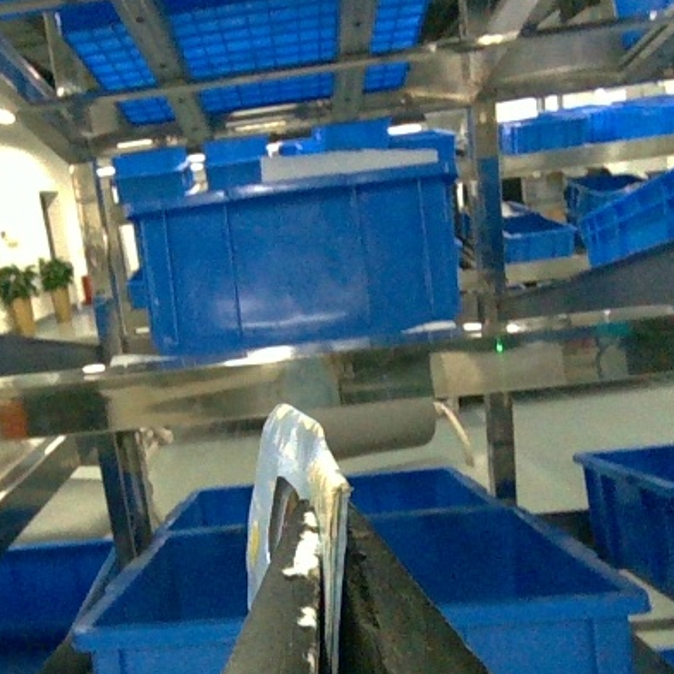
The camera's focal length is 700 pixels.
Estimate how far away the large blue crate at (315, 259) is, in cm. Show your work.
True size ~ 32.6 cm
Endpoints: (146, 280), (453, 243)
Size in the image = sqrt((453 - 146)**2 + (280 - 243)**2) = 309 px
Depth = focal length * true size / size in the image = 700 * 32.6 / 309 = 73.9 cm
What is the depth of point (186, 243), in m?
0.74
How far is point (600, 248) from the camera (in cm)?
105.3
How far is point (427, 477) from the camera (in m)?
1.17
